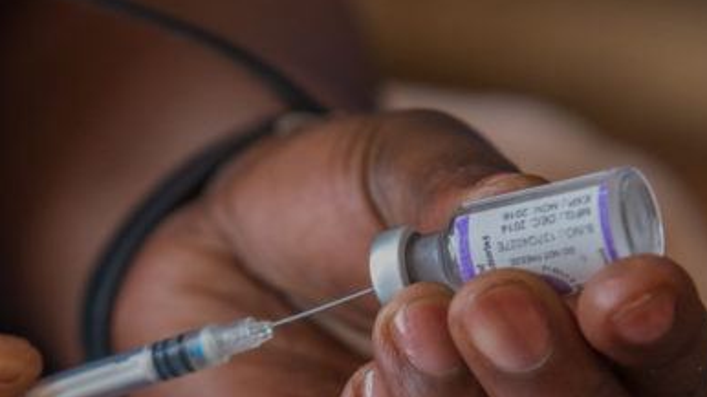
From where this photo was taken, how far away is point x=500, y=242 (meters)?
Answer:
0.326 m
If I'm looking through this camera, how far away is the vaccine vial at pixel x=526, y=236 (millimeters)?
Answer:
323 mm
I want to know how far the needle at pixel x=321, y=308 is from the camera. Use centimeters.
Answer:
35.8 cm
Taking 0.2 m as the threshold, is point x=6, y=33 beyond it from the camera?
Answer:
Yes
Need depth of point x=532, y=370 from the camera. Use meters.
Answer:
0.308 m
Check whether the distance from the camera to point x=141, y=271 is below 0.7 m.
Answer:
Yes
